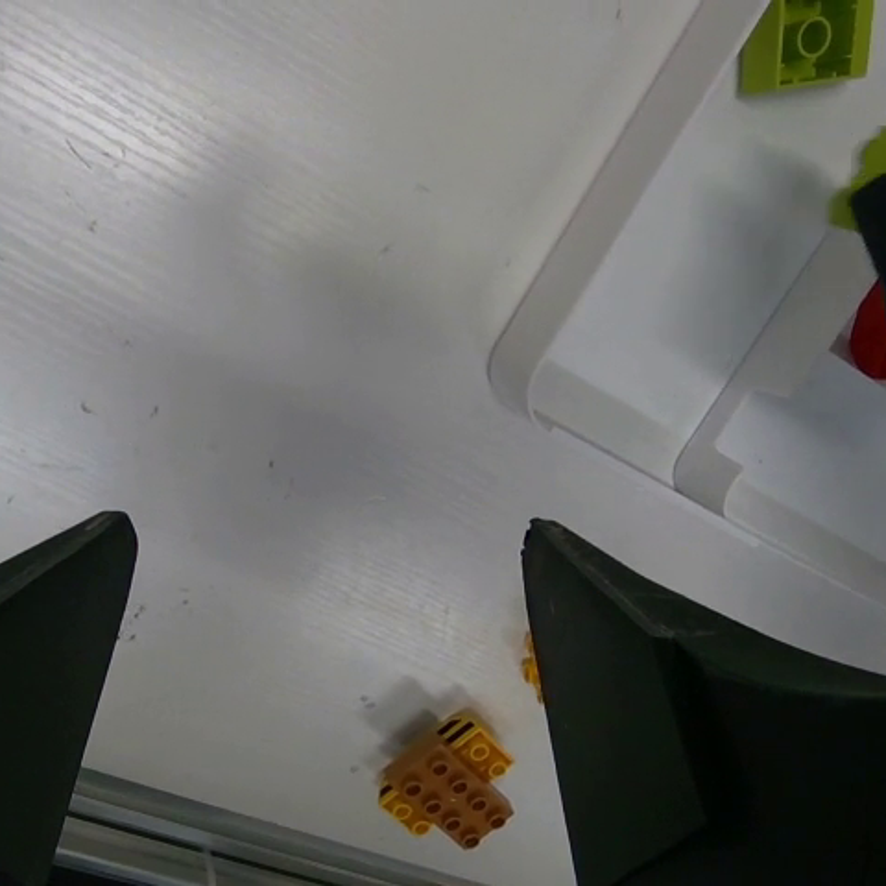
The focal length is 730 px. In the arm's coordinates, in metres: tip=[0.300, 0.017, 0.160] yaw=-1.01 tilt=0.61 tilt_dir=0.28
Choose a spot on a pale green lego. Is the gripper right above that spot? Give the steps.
Pale green lego: pixel (805, 41)
Where the gripper would land: (264, 381)
Gap right in the image ≈ 0.206 m
Gap up in the image ≈ 0.128 m
Image right, in the arm's axes = (cos(yaw), sin(yaw)) = (cos(-1.01), sin(-1.01)) = (0.532, -0.847)
Image up, in the arm's axes = (-sin(yaw), cos(yaw)) = (0.847, 0.532)
Move = gap right × image right + gap up × image up = 0.206 × (0.532, -0.847) + 0.128 × (0.847, 0.532) = (0.218, -0.106) m
Target = tip + move = (0.300, 0.017) + (0.218, -0.106) = (0.518, -0.089) m
Distance to move = √(0.218² + (-0.106)²) = 0.242 m
Lined up (within 0.02 m)? 0.242 ≥ 0.02, so no
